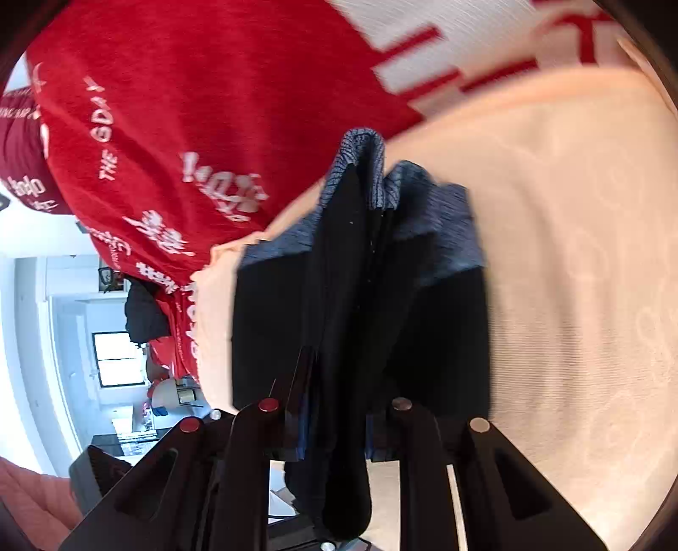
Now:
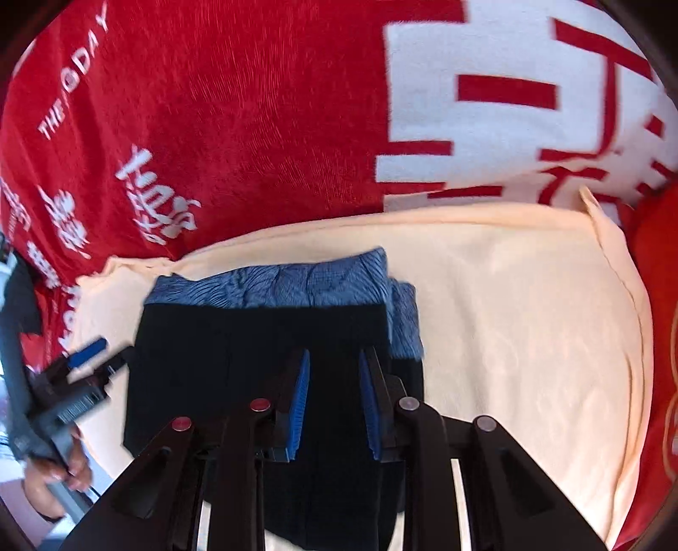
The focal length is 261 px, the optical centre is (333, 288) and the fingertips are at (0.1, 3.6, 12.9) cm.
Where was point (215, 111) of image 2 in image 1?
[220, 100]
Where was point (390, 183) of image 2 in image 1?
[408, 90]
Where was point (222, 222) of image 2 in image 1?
[286, 183]
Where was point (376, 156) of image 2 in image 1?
[375, 70]
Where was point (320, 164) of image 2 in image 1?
[332, 99]
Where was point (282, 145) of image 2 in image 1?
[287, 98]
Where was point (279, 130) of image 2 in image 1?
[276, 88]
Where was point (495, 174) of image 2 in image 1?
[506, 42]
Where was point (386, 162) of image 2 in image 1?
[389, 72]
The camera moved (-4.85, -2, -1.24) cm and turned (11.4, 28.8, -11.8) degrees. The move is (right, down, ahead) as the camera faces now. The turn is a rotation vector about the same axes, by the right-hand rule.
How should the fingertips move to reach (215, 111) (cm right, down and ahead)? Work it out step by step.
In image 1: (220, 100)
Lens distortion: too large to triangulate
Depth: about 14.4 cm
Right of the camera: about -8.6 cm
Down from the camera: about -13.0 cm
From the fingertips = (right, down, depth) - fingertips = (-8.6, -13.0, 14.4) - (0.1, 3.6, 12.9) = (-8.7, -16.6, 1.5) cm
Between the fingers? no
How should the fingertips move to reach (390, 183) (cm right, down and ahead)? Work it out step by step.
In image 1: (408, 90)
Lens distortion: too large to triangulate
Depth: about 19.0 cm
Right of the camera: about 4.6 cm
Down from the camera: about -8.3 cm
From the fingertips = (right, down, depth) - fingertips = (4.6, -8.3, 19.0) - (0.1, 3.6, 12.9) = (4.5, -11.9, 6.1) cm
Between the fingers? no
